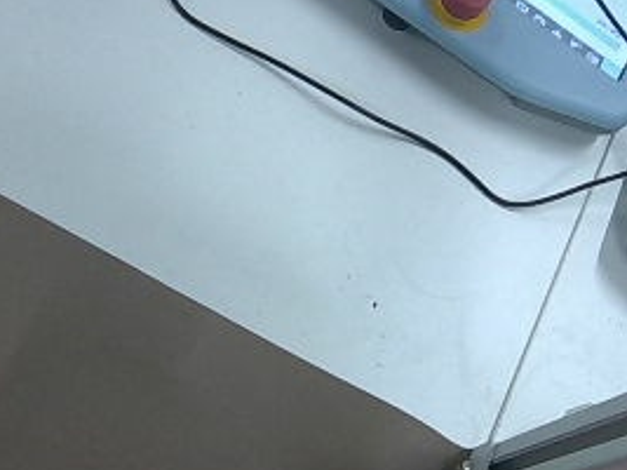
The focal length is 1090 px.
(1) For this photo, is the spot at pixel (442, 52) or the spot at pixel (616, 438) closer to the camera? Reply in plain English.
Solution: In the depth comparison of the spot at pixel (442, 52) and the spot at pixel (616, 438), the closer one is the spot at pixel (616, 438).
(2) For this photo, is the spot at pixel (430, 417) or the spot at pixel (238, 405) closer to the camera? Reply in plain English.
Solution: In the depth comparison of the spot at pixel (430, 417) and the spot at pixel (238, 405), the closer one is the spot at pixel (238, 405).
(3) Depth to the spot at pixel (393, 59), please. [centimeters] No need to be exact. Reply in plain English.
Solution: Looking through the camera, the spot at pixel (393, 59) is about 65 centimetres away.
